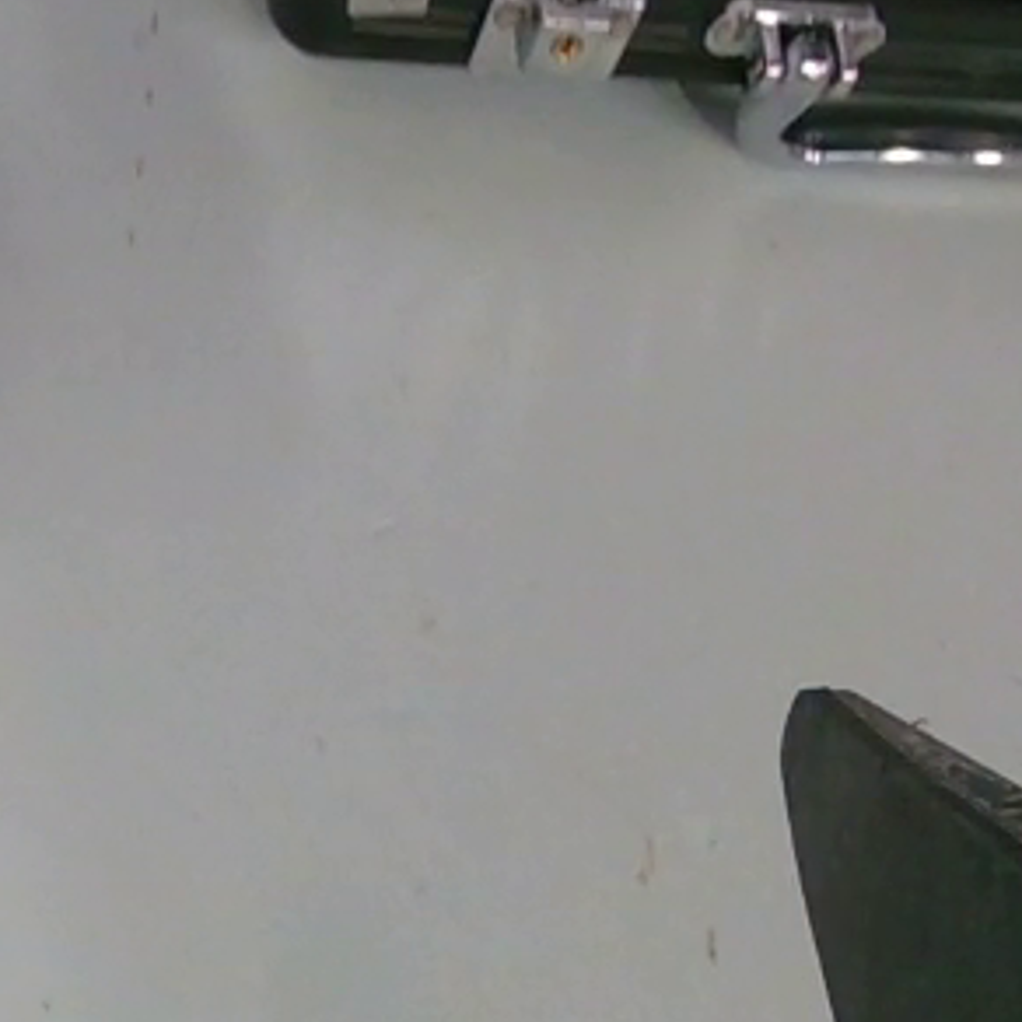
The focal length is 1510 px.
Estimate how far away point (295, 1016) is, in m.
0.250
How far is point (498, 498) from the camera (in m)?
0.282
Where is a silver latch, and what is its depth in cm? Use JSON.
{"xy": [554, 36], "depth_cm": 27.4}
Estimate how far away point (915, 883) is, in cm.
11.5
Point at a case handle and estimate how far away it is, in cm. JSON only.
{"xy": [803, 40], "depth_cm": 27.8}
